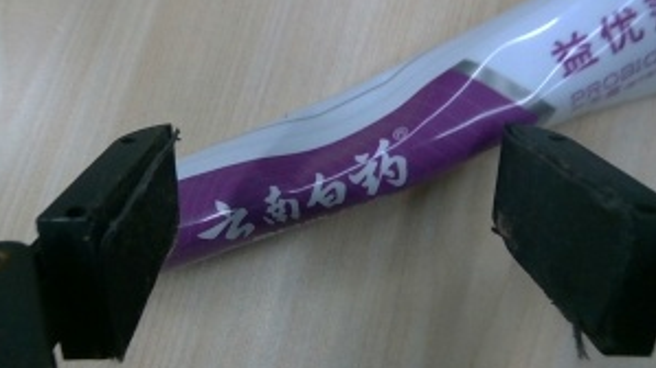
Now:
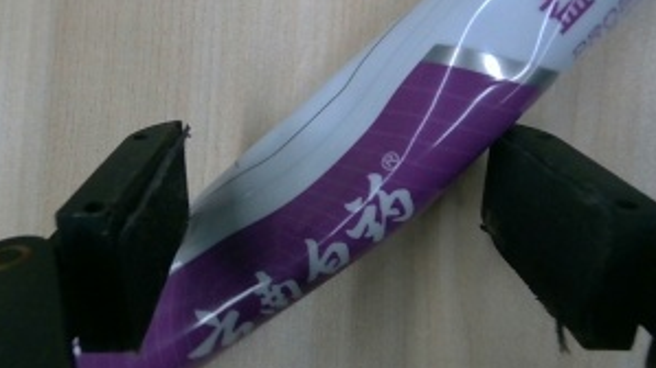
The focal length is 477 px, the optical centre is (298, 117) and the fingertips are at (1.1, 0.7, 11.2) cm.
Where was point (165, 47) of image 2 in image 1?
[242, 18]
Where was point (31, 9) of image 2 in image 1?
out of view
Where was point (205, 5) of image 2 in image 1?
out of view
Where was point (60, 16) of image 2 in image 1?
out of view
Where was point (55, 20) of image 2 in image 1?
out of view
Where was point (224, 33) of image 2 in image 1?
[289, 15]
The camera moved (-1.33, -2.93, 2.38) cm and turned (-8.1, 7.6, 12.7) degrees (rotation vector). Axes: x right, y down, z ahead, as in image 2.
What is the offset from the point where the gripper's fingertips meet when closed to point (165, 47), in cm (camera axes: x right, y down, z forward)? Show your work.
Same point in image 1: (242, 18)
Lens distortion: small
Without the rotation = (242, 18) rotated by (8.1, -7.6, -12.7) degrees = (143, -35)
Disparity in y = -35 − 47 = -82 px
Pixels from centre = -35 − 117 = -152 px
Depth = (focal length × move down − pixels from centre × move ahead) ÷ disparity = (477 × (-2.93) − (-152) × 2.38) ÷ (-82) = (-1397.61 − (-361.76)) ÷ (-82) = -1035.85 ÷ (-82) = 12.6 cm
Right of the camera = (x − centre x) × depth ÷ focal length = (165 − 298) × 12.6 ÷ 477 = -3.5 cm
Down from the camera = (y − centre y) × depth ÷ focal length = (47 − 117) × 12.6 ÷ 477 = -1.8 cm
From the fingertips = (right, down, depth) − fingertips = (-3.5, -1.8, 12.6) − (1.1, 0.7, 11.2) = (-4.6, -2.5, 1.4) cm
Between the fingers? no
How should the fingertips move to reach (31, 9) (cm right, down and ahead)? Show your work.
Same point in image 1: out of view, so can't triangulate
Depth ≈ 13.8 cm
Right of the camera = (x − centre x) × depth ÷ focal length = (31 − 298) × 13.8 ÷ 477 = -7.7 cm
Down from the camera = (y − centre y) × depth ÷ focal length = (9 − 117) × 13.8 ÷ 477 = -3.1 cm
From the fingertips = (right, down, depth) − fingertips = (-7.7, -3.1, 13.8) − (1.1, 0.7, 11.2) = (-8.8, -3.8, 2.6) cm
Between the fingers? no
